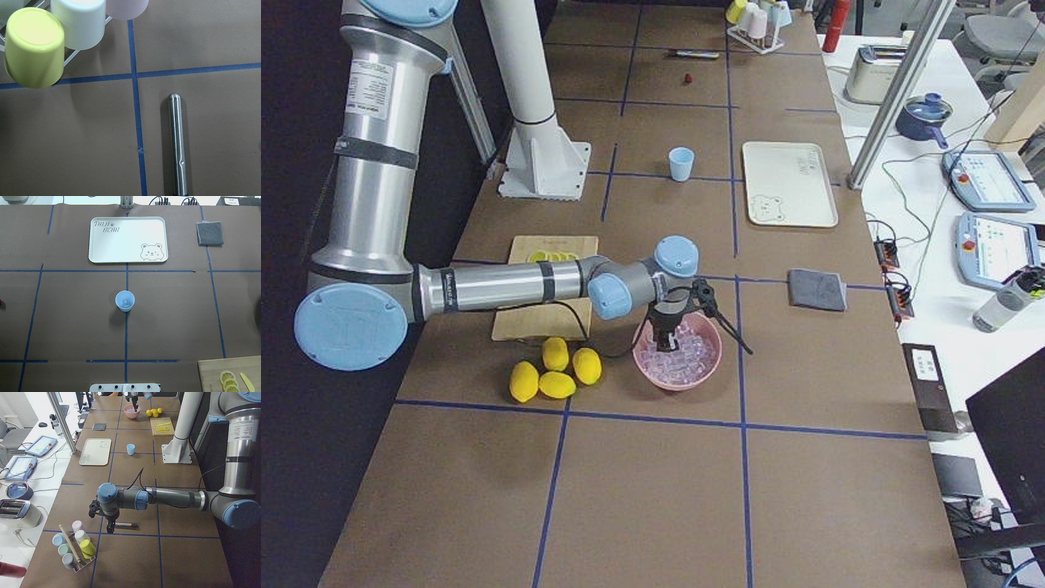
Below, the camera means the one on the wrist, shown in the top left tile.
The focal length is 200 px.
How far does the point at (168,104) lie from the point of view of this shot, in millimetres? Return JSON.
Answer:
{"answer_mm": 361}
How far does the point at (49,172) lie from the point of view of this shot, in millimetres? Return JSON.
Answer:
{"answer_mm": 361}
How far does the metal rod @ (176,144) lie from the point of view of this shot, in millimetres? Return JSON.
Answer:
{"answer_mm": 353}
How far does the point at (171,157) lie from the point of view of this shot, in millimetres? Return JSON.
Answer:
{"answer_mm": 364}
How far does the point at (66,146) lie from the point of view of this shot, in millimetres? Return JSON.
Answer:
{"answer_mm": 362}
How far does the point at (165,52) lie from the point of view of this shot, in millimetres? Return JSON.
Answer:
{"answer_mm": 368}
